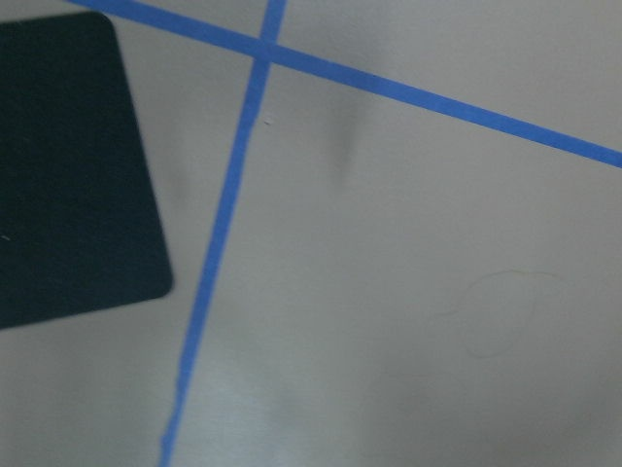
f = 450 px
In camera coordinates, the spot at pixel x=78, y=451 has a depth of 29 centimetres.
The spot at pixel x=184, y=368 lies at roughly 29 centimetres from the camera.
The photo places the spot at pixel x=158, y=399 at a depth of 29 centimetres.
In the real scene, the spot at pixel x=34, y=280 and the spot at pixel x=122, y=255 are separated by 5 centimetres, point to point.
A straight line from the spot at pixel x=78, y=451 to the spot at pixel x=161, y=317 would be 11 centimetres long.
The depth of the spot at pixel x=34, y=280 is 26 centimetres.
